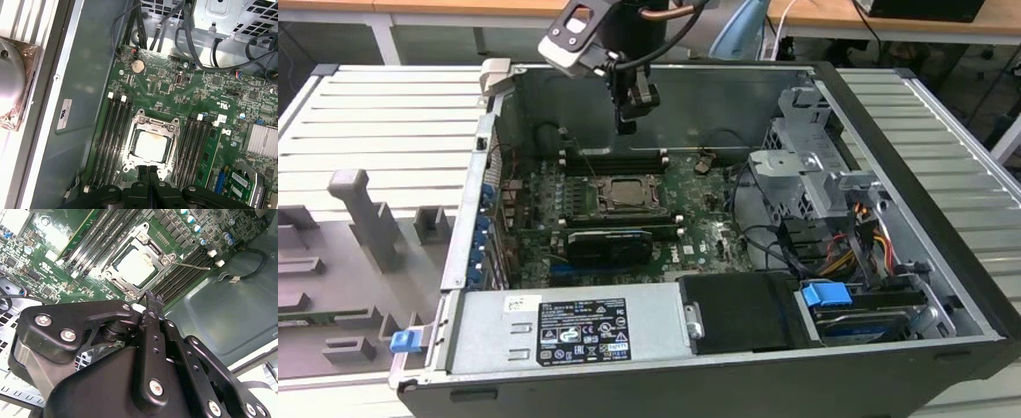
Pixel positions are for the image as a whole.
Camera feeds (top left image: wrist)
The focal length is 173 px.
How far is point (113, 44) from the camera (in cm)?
23.9
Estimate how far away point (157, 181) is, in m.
0.122
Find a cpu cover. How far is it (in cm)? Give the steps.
Location: (152, 125)
Edges: (126, 139), (176, 148)
Size in pixels = sqrt((176 - 126)^2 + (148 - 139)^2) = 51 px
Real size: about 7.7 cm
Distance from the camera = focal length * real size / size in pixels = 173 * 7.7 / 51 = 26.1 cm
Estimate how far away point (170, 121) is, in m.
0.267
